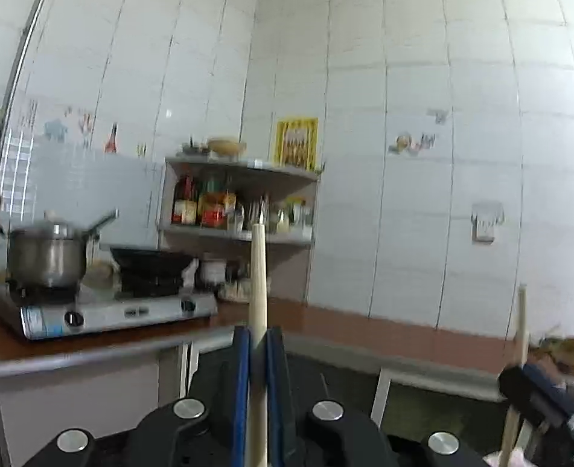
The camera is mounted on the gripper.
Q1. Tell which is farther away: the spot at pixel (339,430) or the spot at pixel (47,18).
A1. the spot at pixel (47,18)

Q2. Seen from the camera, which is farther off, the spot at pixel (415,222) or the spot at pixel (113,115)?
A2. the spot at pixel (415,222)

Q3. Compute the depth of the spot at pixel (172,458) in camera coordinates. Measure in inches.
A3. 2.3 inches

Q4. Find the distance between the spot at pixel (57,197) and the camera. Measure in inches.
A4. 47.2 inches

